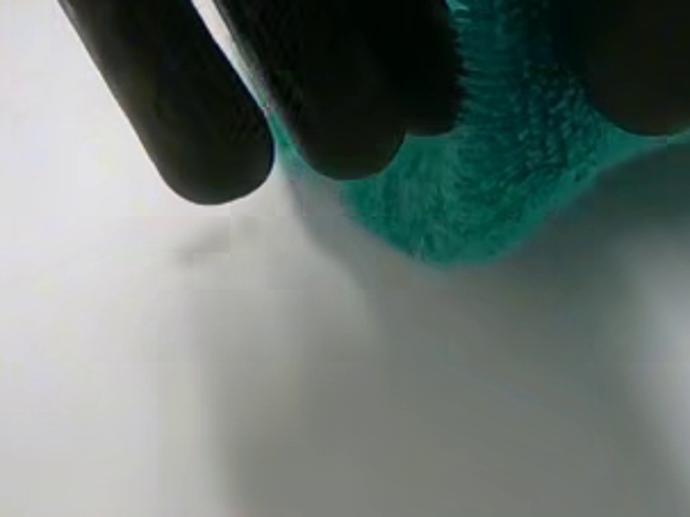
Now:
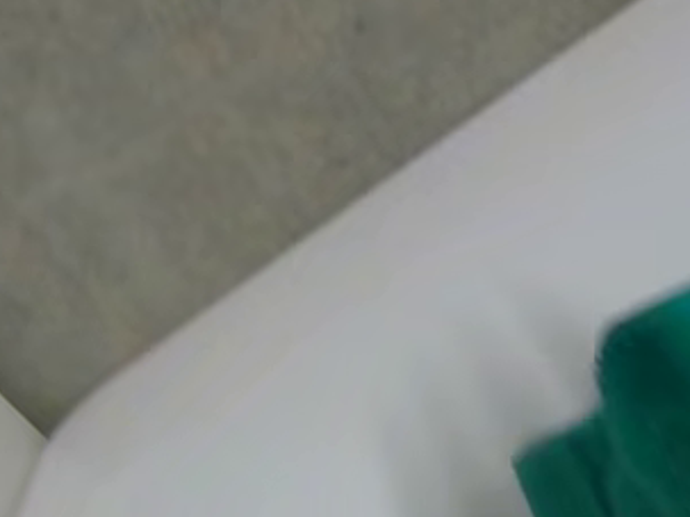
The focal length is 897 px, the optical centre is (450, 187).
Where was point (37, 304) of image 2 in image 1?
out of view
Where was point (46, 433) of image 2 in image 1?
out of view
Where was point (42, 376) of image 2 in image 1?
out of view
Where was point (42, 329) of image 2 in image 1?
out of view
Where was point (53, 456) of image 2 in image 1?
out of view
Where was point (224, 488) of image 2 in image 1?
out of view
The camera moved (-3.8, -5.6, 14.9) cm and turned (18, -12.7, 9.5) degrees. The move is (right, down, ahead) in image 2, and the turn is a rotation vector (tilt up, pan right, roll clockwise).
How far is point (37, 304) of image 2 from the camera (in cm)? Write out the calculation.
Match in image 1: out of view, so can't triangulate
Depth by eye ≈ 63.2 cm
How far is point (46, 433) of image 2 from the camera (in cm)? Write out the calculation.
Match in image 1: out of view, so can't triangulate
Depth by eye ≈ 64.6 cm
